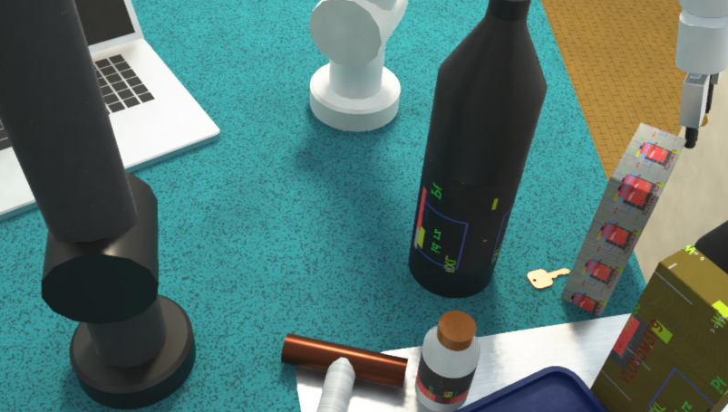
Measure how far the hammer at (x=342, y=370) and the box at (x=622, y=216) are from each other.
275 millimetres
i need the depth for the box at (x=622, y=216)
626 millimetres
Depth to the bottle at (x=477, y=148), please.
580 millimetres
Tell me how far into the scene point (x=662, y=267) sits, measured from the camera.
525 millimetres
